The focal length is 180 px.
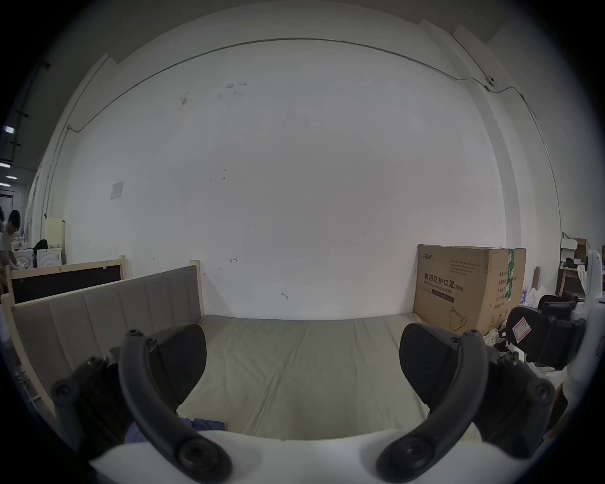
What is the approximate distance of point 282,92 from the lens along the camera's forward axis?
1.06 metres

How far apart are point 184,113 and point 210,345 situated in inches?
69.38

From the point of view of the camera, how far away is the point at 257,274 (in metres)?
1.09

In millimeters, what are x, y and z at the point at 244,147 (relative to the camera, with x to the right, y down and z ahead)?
(-394, -651, 1073)

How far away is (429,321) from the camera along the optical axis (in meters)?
0.88

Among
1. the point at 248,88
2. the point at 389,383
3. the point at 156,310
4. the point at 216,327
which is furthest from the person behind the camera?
the point at 248,88

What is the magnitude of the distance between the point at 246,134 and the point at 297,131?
14.14 inches

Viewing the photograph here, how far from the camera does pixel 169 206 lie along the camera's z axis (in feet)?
3.54

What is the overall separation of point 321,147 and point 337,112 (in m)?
0.35

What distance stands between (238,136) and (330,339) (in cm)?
140.5

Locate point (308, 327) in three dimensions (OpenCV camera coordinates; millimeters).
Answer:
(31, 498, 984)

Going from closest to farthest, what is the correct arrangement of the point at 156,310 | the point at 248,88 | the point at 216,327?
1. the point at 156,310
2. the point at 216,327
3. the point at 248,88

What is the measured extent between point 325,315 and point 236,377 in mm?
699

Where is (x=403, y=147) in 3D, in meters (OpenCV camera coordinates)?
(0.746, -0.703, 1.069)

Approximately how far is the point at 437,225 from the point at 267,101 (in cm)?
157.0

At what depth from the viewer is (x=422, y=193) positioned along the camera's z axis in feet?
3.53

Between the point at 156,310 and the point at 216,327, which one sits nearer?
the point at 156,310

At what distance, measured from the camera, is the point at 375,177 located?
107.8 centimetres

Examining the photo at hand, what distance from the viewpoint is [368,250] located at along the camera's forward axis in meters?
1.09

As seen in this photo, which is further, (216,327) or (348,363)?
(216,327)

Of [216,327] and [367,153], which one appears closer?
[216,327]

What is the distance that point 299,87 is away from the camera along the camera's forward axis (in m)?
1.06

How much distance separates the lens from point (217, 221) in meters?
1.08
